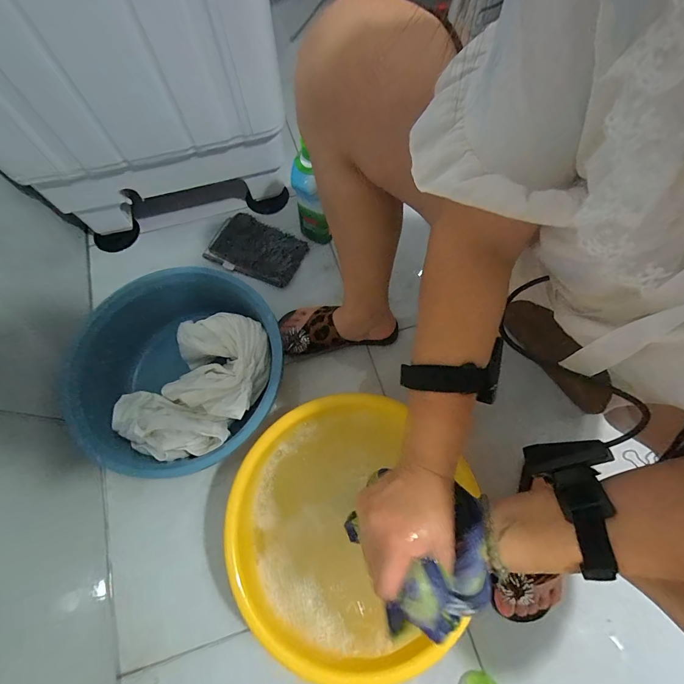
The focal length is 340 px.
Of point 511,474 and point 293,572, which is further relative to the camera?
point 511,474

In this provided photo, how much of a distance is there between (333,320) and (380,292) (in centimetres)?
10.2

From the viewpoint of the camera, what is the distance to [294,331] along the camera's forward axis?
2.136 feet

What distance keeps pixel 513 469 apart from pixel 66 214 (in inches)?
39.53

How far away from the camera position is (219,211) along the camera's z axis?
2.707 feet

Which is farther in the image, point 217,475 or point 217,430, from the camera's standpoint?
point 217,475

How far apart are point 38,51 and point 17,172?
0.682ft

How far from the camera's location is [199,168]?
67.2 cm

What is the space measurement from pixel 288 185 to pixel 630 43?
0.765 metres

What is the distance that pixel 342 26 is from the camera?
287 mm

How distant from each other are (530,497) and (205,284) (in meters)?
0.586

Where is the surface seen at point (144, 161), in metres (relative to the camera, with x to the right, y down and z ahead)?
(-0.357, -0.325, 0.613)

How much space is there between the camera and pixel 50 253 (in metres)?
0.694

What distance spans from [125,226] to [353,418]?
2.210 ft

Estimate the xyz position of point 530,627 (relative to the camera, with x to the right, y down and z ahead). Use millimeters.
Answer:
(294, 444, 529)

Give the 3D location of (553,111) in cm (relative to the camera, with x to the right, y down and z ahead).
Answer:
(12.3, -13.4, 19.8)

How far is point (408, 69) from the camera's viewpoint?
31.6cm

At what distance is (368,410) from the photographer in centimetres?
54.0

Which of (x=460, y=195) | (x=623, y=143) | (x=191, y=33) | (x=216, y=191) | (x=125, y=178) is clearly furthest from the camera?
(x=216, y=191)

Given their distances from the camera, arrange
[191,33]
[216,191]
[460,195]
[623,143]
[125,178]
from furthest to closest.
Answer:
1. [216,191]
2. [125,178]
3. [191,33]
4. [460,195]
5. [623,143]

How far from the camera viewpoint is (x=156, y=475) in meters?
0.497

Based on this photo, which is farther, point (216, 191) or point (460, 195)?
point (216, 191)

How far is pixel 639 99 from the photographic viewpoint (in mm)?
144
